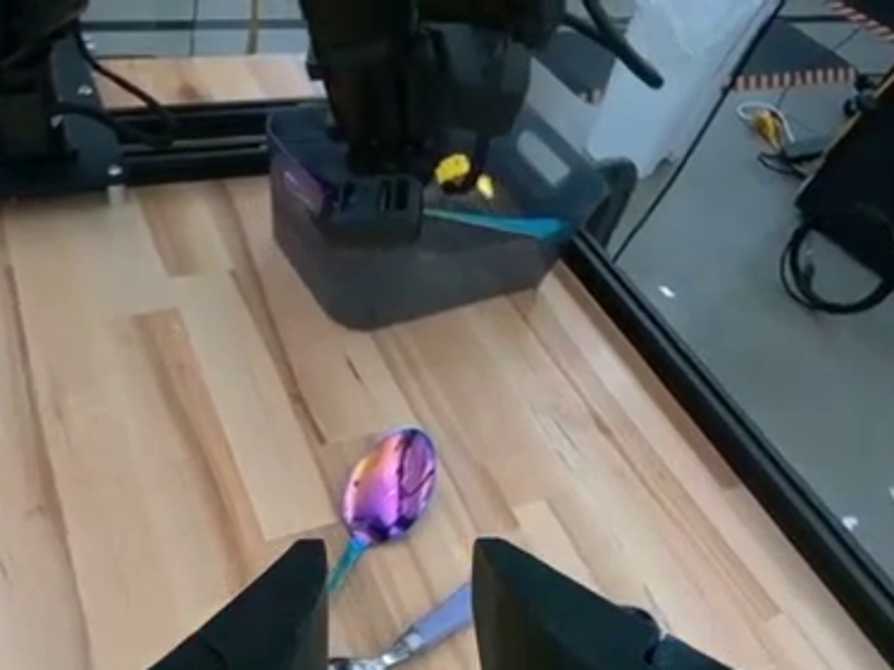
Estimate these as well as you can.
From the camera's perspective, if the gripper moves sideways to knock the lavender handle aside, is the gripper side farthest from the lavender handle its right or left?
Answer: Left.
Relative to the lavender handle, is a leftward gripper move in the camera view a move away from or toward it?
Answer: Away from.
